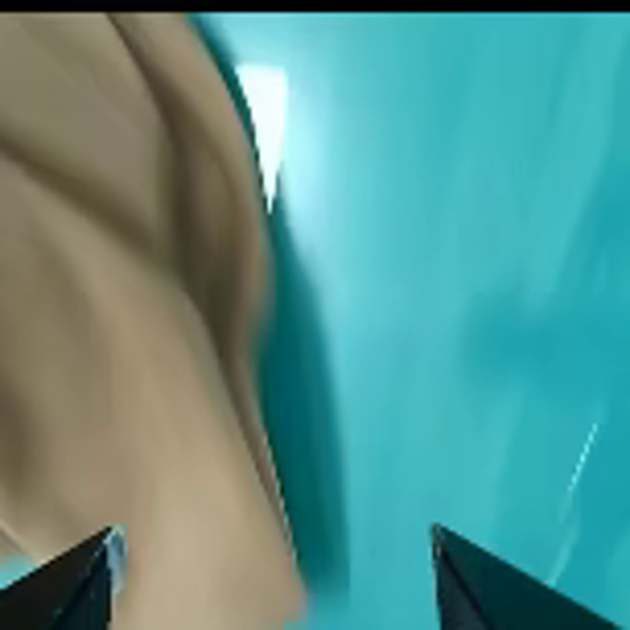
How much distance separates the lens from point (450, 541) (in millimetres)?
158

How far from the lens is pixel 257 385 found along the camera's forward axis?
0.360 meters

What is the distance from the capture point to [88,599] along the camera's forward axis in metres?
0.141

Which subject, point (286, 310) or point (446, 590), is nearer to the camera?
point (446, 590)

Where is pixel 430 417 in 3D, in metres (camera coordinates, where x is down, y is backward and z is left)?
(0.038, -0.349, -0.042)

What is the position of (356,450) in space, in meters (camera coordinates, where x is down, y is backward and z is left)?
(0.051, -0.356, -0.016)

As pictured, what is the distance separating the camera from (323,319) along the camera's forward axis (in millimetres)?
356

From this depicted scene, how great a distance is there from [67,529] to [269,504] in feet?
0.286

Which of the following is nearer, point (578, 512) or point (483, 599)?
point (483, 599)

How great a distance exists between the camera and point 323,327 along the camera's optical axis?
0.356m

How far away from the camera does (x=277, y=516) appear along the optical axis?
0.346 meters

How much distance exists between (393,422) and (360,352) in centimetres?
2.9

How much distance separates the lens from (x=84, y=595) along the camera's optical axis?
0.452 ft

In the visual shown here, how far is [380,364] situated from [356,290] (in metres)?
0.029

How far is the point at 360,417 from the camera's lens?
355 mm

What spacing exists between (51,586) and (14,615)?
1.1 cm

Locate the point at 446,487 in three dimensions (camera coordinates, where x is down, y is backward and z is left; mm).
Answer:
(64, -350, -49)

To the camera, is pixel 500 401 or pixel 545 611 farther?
pixel 500 401

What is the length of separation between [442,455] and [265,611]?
0.294ft

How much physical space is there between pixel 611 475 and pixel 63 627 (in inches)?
9.84

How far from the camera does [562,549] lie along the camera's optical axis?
13.47 inches
